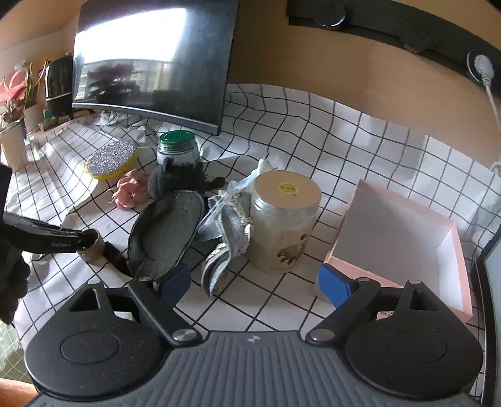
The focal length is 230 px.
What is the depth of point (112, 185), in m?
0.36
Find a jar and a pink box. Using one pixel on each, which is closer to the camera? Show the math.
Jar: pixel (286, 199), depth ≈ 22.8 cm
Pink box: pixel (388, 235), depth ≈ 34.5 cm
Compare the depths: 22.8 < 34.5
Closer to the camera: jar
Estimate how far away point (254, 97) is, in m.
0.43
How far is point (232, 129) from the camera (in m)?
0.46
